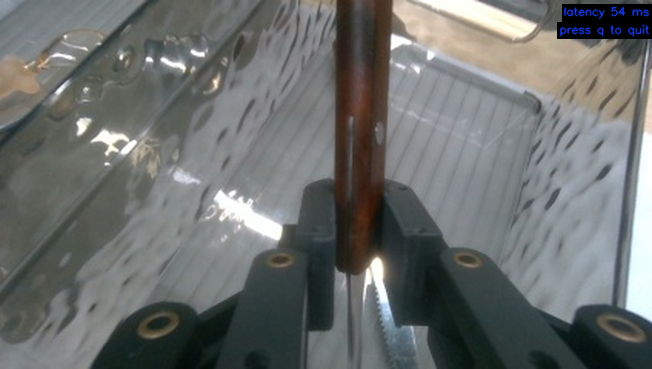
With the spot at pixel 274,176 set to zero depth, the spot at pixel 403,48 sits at 0.043 m.
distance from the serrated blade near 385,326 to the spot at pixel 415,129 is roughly 0.119 m
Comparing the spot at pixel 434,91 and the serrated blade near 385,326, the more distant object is the spot at pixel 434,91.
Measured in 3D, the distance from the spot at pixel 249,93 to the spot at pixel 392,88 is 0.101 m.
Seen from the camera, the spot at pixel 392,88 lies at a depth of 0.217 m.
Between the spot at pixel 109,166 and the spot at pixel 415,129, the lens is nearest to the spot at pixel 109,166.
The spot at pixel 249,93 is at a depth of 0.158 m.
